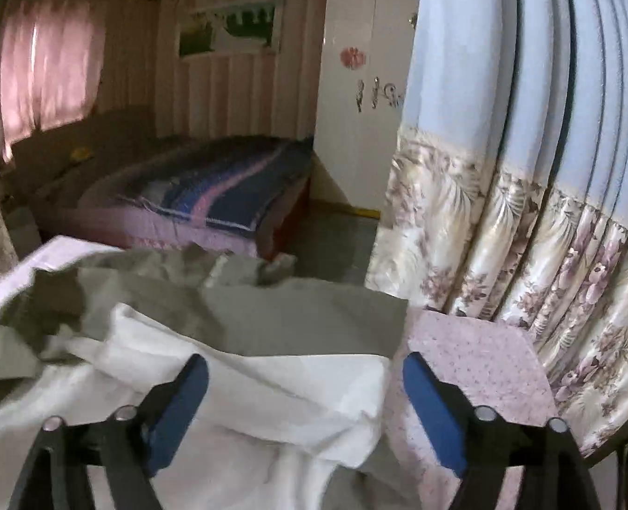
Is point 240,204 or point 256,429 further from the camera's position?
point 240,204

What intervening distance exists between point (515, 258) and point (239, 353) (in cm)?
40.5

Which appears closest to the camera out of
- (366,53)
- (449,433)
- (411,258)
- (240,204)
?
(449,433)

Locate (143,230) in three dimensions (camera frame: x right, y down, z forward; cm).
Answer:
(-90.3, -14.4, 133.6)

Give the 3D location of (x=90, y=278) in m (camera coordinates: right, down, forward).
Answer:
(-0.312, 0.027, 0.311)

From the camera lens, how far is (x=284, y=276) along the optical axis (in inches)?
16.74

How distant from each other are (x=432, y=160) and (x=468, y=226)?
0.326 feet

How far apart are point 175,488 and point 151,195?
142.6 centimetres

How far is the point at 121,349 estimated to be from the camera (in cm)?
23.6

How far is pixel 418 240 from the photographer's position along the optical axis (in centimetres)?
41.5

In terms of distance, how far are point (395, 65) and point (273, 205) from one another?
1.655 meters

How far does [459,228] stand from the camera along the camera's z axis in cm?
33.9

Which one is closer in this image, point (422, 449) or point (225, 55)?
point (422, 449)

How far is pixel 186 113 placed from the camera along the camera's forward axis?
2893mm

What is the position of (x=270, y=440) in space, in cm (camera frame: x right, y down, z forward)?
(-3.7, 16.2, 21.0)

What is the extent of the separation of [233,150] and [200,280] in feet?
6.776

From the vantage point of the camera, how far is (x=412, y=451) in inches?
8.34

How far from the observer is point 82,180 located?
154.6cm

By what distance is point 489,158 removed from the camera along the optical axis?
11.63 inches

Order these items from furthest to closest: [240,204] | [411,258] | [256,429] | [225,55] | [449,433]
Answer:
[225,55], [240,204], [411,258], [256,429], [449,433]

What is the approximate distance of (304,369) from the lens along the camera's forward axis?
266 millimetres

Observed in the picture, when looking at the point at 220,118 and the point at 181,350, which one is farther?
the point at 220,118

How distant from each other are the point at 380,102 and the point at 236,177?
138.0 centimetres
